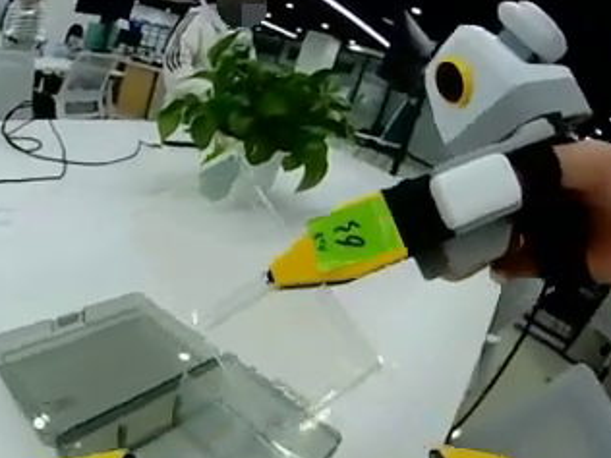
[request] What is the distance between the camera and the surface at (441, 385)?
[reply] approx. 0.45 metres
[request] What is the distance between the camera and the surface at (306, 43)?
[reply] approx. 5.40 metres
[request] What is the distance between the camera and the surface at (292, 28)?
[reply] approx. 5.42 metres
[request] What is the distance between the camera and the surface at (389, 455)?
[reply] approx. 0.32 metres
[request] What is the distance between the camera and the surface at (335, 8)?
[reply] approx. 5.07 metres
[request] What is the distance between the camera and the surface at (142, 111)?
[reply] approx. 4.43 metres
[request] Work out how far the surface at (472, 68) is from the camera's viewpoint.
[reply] approx. 0.18 metres
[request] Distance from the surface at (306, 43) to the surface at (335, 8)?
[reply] approx. 0.67 metres
